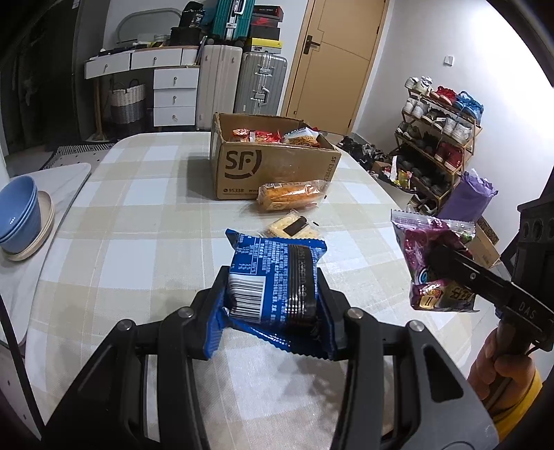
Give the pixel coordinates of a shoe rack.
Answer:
(440,134)

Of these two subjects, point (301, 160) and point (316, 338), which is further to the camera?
point (301, 160)

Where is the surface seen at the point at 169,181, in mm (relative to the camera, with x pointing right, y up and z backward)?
(-244, 99, -457)

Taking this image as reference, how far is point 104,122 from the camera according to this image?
1.664 m

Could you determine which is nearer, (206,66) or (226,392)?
(226,392)

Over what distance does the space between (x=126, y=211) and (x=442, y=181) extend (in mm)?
2572

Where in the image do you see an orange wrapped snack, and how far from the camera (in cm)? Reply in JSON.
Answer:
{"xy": [291, 195], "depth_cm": 41.1}

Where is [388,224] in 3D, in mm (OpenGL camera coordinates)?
(317, -3, -513)

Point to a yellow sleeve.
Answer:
(523, 411)

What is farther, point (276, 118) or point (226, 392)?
point (276, 118)

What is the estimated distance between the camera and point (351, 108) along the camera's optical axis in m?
3.028

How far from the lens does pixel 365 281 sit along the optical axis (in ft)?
1.160

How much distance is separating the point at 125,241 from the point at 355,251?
442 mm

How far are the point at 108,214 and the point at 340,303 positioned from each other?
0.452 meters

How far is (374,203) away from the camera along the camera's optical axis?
580 millimetres

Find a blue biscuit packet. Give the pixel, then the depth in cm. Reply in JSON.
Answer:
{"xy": [277, 277], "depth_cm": 11.0}

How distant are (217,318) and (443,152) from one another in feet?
8.073

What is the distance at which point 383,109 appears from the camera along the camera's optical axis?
2609 millimetres

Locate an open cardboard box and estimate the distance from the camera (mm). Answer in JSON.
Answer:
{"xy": [274, 165], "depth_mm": 396}

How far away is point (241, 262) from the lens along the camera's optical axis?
118 millimetres

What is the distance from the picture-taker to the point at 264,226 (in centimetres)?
40.5

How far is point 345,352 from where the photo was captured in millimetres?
66
